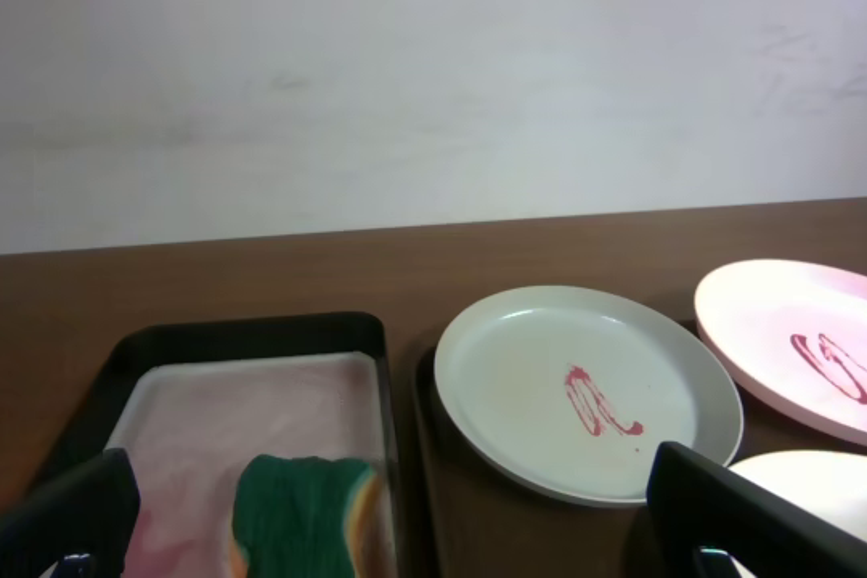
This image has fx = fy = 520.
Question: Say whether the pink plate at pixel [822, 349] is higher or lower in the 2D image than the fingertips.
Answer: higher

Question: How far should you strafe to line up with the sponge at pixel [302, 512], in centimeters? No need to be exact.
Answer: left: 4 centimeters

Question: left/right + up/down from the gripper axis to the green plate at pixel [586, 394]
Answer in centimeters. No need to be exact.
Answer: right: 13 centimeters, then down: 14 centimeters

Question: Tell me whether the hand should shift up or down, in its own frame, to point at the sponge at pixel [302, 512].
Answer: down

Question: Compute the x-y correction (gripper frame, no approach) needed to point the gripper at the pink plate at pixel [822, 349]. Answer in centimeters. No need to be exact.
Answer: right: 31 centimeters, then down: 13 centimeters

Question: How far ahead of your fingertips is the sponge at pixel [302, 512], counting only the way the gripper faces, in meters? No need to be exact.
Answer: about 0.10 meters

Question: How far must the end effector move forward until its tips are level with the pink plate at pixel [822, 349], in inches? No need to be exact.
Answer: about 10 inches

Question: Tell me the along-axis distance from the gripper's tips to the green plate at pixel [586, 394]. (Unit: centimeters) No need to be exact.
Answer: about 21 centimeters

